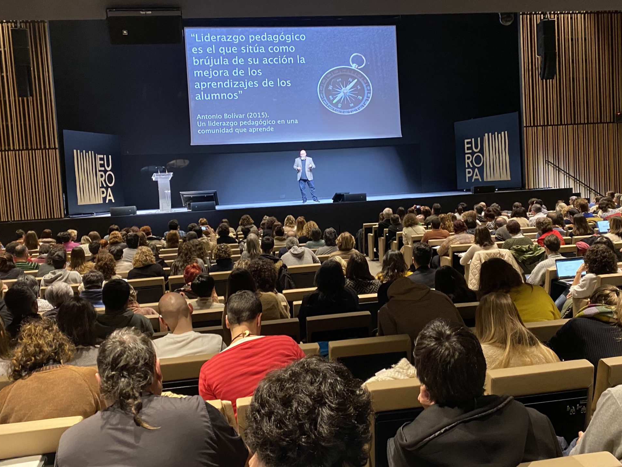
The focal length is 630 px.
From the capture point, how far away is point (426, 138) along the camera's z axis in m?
17.2

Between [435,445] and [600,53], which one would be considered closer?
[435,445]

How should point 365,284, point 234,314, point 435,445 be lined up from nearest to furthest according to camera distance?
point 435,445 → point 234,314 → point 365,284

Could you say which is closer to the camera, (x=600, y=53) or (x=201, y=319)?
(x=201, y=319)

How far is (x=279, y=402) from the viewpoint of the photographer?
3.81 ft

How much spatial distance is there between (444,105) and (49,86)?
9.96 metres

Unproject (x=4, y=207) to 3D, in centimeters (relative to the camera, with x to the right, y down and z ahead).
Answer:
(-683, -57, 1420)

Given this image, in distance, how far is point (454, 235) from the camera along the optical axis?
291 inches

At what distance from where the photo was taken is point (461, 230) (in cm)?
733

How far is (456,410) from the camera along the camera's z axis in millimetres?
1680

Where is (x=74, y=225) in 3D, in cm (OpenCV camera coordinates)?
(-467, -16, 1256)

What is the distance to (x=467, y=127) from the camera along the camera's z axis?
16.2m

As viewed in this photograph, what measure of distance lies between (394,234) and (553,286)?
4.51m

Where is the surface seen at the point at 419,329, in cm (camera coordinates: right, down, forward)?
(59, 52, 338)

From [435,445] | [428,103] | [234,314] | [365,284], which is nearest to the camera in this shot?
[435,445]

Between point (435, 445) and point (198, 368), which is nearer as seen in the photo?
point (435, 445)

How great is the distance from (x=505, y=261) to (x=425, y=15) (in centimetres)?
1505

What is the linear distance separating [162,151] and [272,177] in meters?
2.93

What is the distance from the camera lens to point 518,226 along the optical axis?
250 inches

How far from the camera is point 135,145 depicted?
15.9 meters

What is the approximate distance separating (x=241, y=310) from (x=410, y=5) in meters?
3.62

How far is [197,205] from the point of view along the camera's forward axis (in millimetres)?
13170

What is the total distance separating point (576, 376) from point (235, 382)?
128 centimetres
